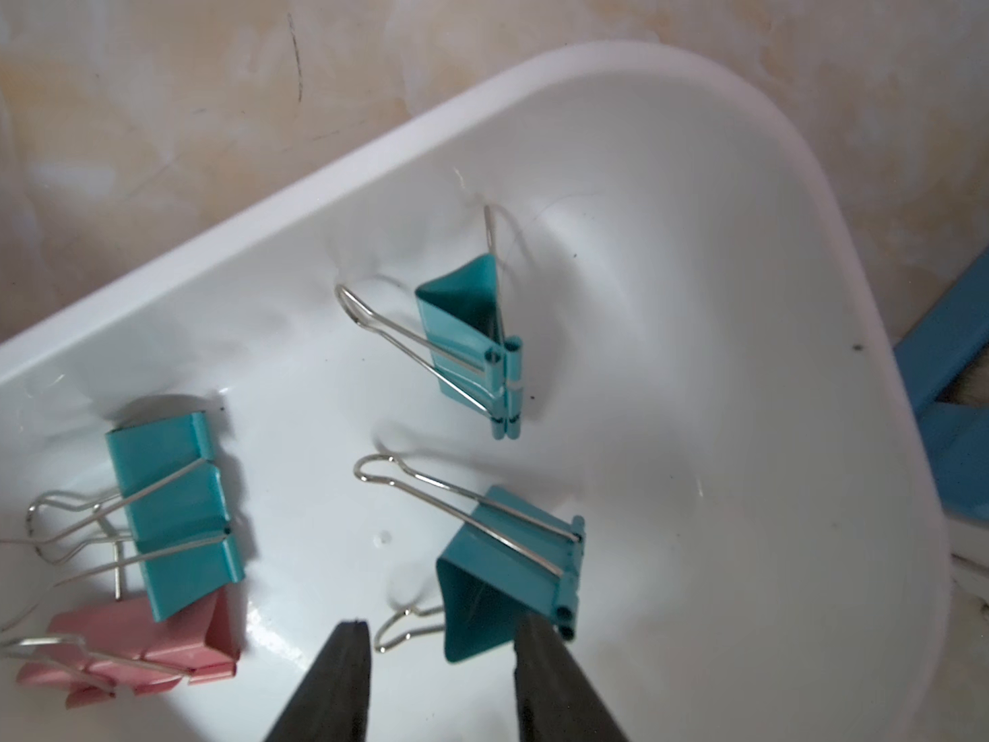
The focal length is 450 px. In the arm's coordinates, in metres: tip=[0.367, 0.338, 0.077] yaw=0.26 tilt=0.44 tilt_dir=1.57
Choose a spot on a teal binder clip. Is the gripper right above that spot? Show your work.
Teal binder clip: pixel (511, 557)
Where the gripper would land: (416, 550)
Error right in the picture ≈ 0.021 m
Error up in the picture ≈ 0.012 m
Picture right, in the arm's axes = (cos(yaw), sin(yaw)) = (cos(0.26), sin(0.26)) = (0.966, 0.257)
Picture up, in the arm's axes = (-sin(yaw), cos(yaw)) = (-0.257, 0.966)
Move = error right × picture right + error up × picture up = 0.021 × (0.966, 0.257) + 0.012 × (-0.257, 0.966) = (0.017, 0.017) m
Goal = tip + move = (0.367, 0.338) + (0.017, 0.017) = (0.384, 0.355) m
Distance to move = √(0.017² + 0.017²) = 0.024 m
Lined up (within 0.02 m)? 0.024 ≥ 0.02, so no
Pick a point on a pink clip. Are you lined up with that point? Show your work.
Pink clip: pixel (106, 641)
Where the gripper would land: (416, 550)
Error right in the picture ≈ -0.093 m
Error up in the picture ≈ -0.019 m
Picture right, in the arm's axes = (cos(yaw), sin(yaw)) = (cos(0.26), sin(0.26)) = (0.966, 0.257)
Picture up, in the arm's axes = (-sin(yaw), cos(yaw)) = (-0.257, 0.966)
Move = error right × picture right + error up × picture up = -0.093 × (0.966, 0.257) + (-0.019) × (-0.257, 0.966) = (-0.085, -0.042) m
Goal = tip + move = (0.367, 0.338) + (-0.085, -0.042) = (0.282, 0.296) m
Distance to move = √((-0.085)² + (-0.042)²) = 0.095 m
Lined up (within 0.02 m)? 0.095 ≥ 0.02, so no
